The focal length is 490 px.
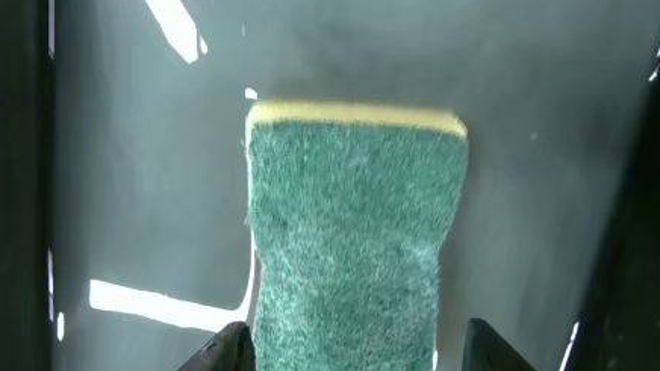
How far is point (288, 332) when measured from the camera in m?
0.135

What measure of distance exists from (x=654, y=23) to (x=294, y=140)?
10.7 cm

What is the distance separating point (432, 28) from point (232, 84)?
5.9cm

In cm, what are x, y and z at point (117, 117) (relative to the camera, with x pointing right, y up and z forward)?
(-6.2, 2.0, 14.6)

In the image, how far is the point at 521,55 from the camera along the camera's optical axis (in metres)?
0.136

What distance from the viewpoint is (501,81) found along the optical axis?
138mm

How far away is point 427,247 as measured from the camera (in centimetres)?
12.8

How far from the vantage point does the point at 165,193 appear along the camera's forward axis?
0.152 meters

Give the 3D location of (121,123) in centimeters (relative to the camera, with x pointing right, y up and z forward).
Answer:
(-6.1, 1.8, 14.7)

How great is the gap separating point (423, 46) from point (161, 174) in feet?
0.282

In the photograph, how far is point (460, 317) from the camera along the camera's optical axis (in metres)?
0.160

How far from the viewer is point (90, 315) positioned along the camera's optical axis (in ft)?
0.543

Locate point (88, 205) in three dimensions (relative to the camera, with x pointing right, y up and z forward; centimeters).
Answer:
(-7.3, -0.6, 15.4)

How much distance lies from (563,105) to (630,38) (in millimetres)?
26

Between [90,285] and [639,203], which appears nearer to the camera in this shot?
[639,203]

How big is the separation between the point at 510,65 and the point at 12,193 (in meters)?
0.142

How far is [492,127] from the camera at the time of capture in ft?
0.466

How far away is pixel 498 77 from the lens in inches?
5.43

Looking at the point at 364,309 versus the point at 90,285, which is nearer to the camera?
the point at 364,309

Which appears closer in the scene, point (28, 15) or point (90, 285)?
point (28, 15)
